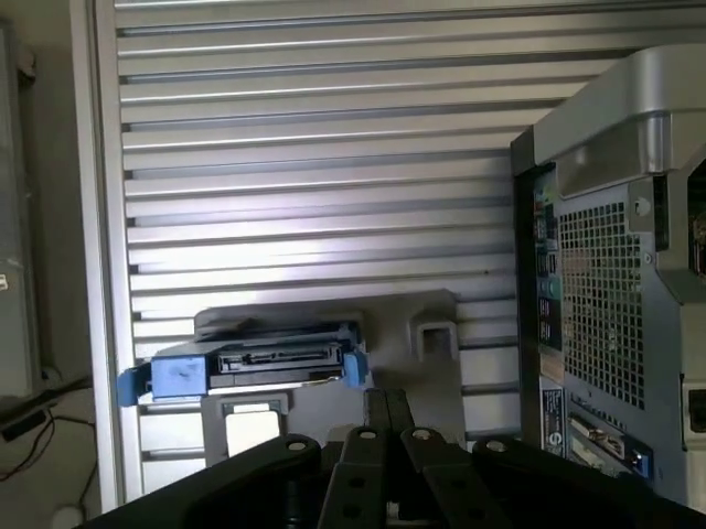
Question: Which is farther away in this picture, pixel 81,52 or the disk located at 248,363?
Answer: pixel 81,52

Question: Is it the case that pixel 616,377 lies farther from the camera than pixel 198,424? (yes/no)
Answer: No

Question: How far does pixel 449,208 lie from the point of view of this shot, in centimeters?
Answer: 36.1

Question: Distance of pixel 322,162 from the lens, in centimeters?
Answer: 36.1

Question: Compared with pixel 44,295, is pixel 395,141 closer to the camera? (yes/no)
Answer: Yes

